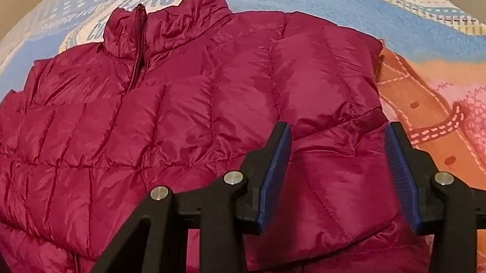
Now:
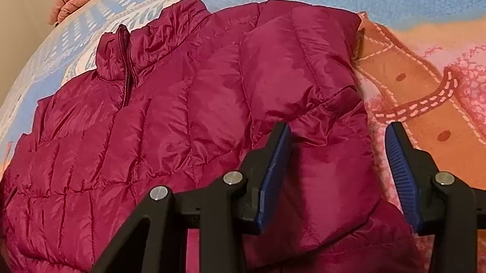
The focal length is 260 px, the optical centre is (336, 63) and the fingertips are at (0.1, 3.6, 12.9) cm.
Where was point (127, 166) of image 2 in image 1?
[138, 150]
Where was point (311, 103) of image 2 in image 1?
[343, 117]
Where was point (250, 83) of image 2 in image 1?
[284, 90]
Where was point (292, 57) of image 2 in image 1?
[328, 72]
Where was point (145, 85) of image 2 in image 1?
[158, 70]
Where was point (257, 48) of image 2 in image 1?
[292, 57]
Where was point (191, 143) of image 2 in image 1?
[214, 138]
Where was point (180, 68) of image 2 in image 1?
[199, 61]
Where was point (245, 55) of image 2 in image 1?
[278, 61]
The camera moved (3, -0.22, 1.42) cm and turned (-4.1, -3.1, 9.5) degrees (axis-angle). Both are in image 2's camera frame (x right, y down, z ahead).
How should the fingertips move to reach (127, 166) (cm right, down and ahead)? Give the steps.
In image 1: (138, 150)
Lens distortion: too large to triangulate
Depth ~ 12.5 cm
Right of the camera ~ -14.5 cm
Down from the camera ~ 7.1 cm
Offset = (right, down, depth) - fingertips = (-14.5, 7.1, 12.5) - (0.1, 3.6, 12.9) = (-14.6, 3.5, -0.4) cm
Between the fingers? no
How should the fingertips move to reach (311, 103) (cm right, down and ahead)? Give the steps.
In image 1: (343, 117)
Lens distortion: small
Without the rotation = (343, 117) rotated by (4.1, 3.1, -9.5) degrees = (364, 95)
Parallax in x = 364 - 311 = 53 px
Pixels from centre = 364 - 336 = 28 px
Depth = (focal length * move right - pixels from centre * move ahead) / parallax = (260 * 3 - 28 * 1.42) / 53 = (780 - 39.76) / 53 = 740.24 / 53 = 14.0 cm
Right of the camera = (x - centre x) * depth / focal length = (311 - 336) * 14.0 / 260 = -1.3 cm
Down from the camera = (y - centre y) * depth / focal length = (103 - 63) * 14.0 / 260 = 2.2 cm
Offset = (right, down, depth) - fingertips = (-1.3, 2.2, 14.0) - (0.1, 3.6, 12.9) = (-1.4, -1.4, 1.1) cm
Between the fingers? maybe
